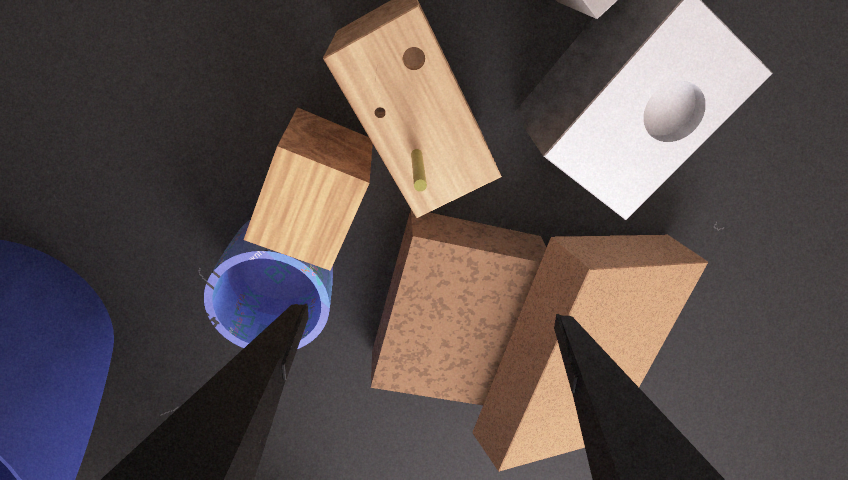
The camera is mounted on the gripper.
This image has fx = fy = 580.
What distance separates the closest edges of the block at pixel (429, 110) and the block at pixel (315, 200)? About 1.1 centimetres.
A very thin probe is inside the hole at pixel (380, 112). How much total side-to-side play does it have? About 0.4 centimetres.
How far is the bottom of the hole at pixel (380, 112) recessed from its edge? About 0.8 centimetres.
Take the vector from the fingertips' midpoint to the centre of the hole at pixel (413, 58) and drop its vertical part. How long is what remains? About 6.9 centimetres.
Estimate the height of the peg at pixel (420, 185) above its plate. About 3.1 centimetres.
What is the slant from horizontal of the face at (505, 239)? About 90 degrees.
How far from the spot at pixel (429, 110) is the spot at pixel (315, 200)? About 6.1 centimetres.
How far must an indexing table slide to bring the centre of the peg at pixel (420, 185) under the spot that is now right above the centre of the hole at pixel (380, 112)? About 2.1 centimetres.
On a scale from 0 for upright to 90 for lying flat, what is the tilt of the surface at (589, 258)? About 0 degrees.
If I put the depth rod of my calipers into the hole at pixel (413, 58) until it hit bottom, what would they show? About 0.7 centimetres.
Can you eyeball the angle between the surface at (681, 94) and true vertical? About 90 degrees.
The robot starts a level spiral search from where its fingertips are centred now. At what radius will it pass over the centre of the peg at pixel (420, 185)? About 3.3 centimetres.
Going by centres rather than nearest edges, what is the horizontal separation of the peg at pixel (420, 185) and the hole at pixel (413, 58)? About 3.6 centimetres.
